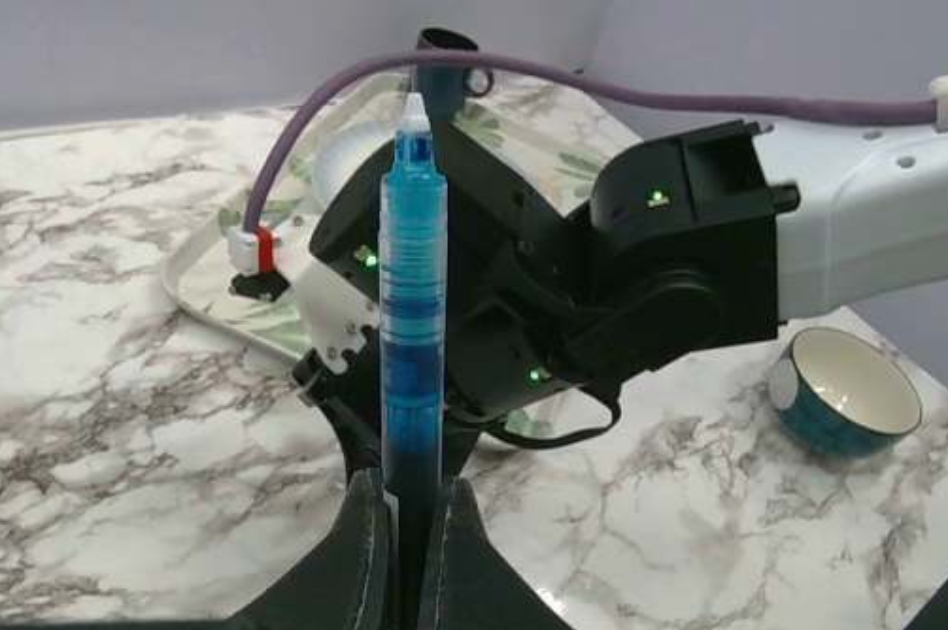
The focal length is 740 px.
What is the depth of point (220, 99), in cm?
71.7
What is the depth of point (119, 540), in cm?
41.3
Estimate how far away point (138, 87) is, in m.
0.661
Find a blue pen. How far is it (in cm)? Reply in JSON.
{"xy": [412, 189], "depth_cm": 10.0}
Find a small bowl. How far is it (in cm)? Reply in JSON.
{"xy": [839, 397], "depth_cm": 61.5}
